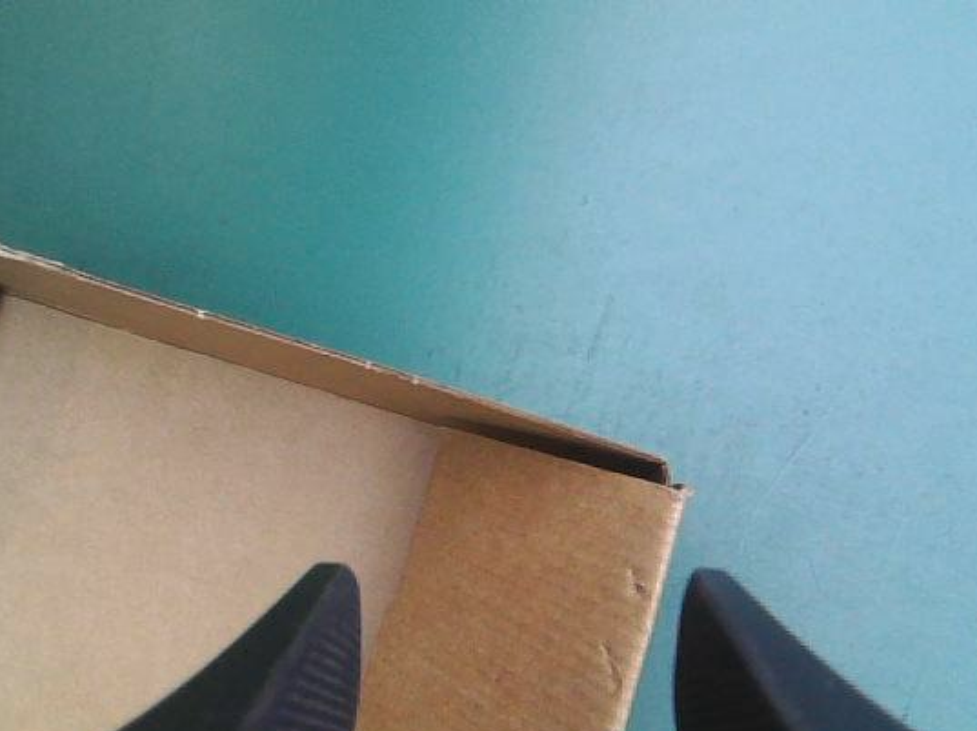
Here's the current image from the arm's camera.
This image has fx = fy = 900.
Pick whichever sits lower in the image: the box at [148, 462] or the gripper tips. The gripper tips
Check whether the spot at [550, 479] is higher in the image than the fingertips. Yes
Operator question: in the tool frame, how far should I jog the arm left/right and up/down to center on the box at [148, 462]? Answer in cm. Left 13.2 cm, down 6.5 cm
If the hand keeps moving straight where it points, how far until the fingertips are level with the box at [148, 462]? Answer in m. 0.193 m
